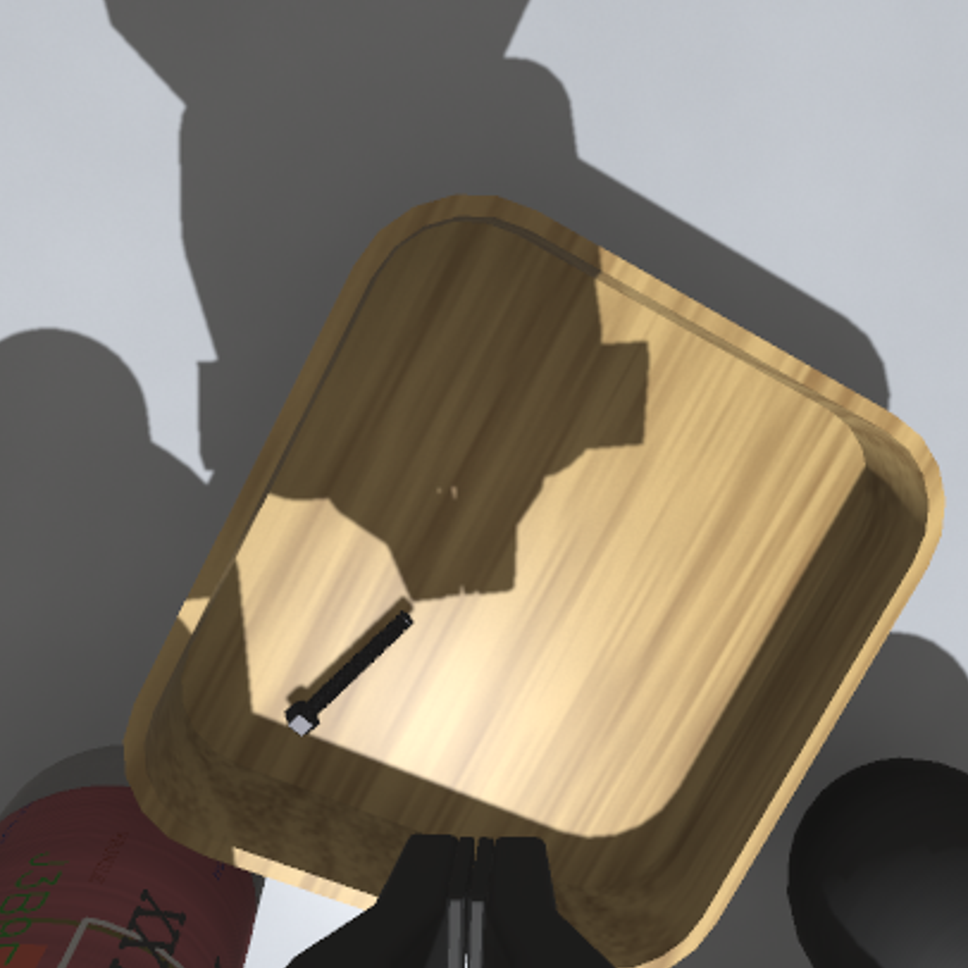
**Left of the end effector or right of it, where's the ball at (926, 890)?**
right

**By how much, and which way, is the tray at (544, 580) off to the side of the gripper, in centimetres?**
right 1.0

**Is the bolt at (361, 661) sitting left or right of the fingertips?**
left

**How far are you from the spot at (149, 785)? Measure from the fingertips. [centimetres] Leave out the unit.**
6.5

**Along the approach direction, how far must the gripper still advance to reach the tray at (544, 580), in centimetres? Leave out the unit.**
5.4

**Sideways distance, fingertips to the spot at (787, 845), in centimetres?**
right 7.0

